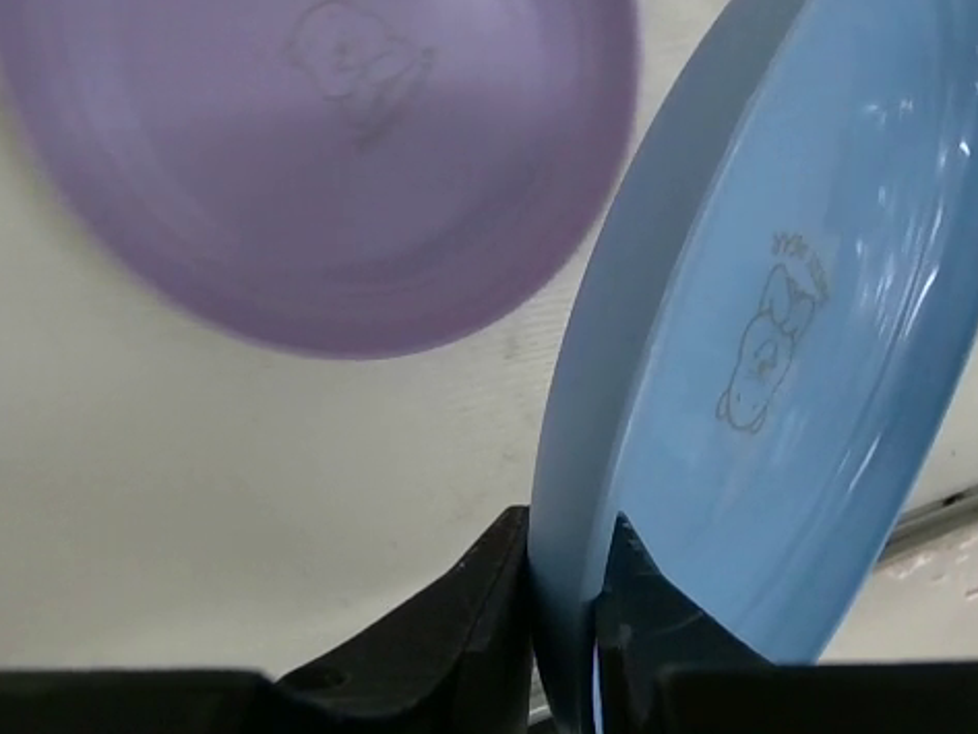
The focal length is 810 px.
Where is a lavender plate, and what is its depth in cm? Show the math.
Location: (346, 141)
Edge pixels: (32, 143), (625, 143)
Size in the image = 625 - 32 = 593 px
Physical size ~ 18.7 cm
Distance = focal length * physical size / size in the image = 810 * 18.7 / 593 = 25.5 cm
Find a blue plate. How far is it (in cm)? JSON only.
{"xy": [797, 261], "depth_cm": 17.6}
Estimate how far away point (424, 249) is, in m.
0.302
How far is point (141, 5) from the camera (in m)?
0.243
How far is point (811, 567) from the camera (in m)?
0.227
